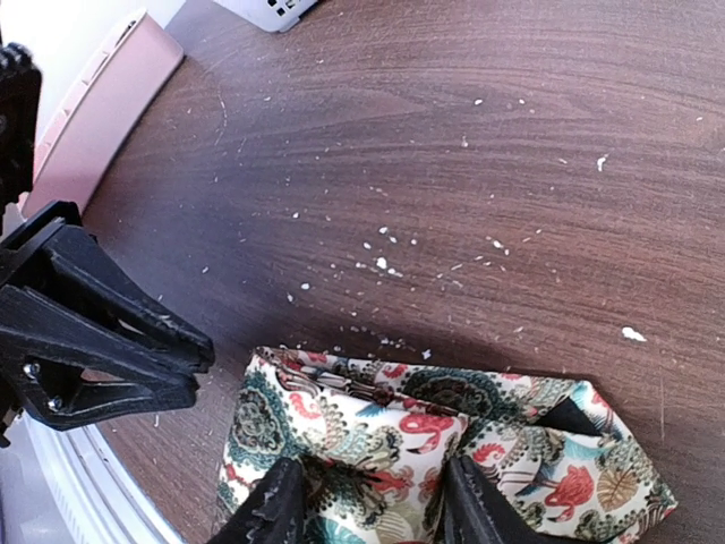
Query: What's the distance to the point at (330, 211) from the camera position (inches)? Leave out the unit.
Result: 7.4
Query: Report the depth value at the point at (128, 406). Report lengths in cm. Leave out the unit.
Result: 12.1
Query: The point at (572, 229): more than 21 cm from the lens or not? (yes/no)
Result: No
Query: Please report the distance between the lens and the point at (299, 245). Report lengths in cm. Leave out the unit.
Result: 19.1
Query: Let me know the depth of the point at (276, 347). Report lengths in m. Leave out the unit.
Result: 0.177
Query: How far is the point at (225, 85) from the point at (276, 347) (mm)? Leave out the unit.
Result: 251
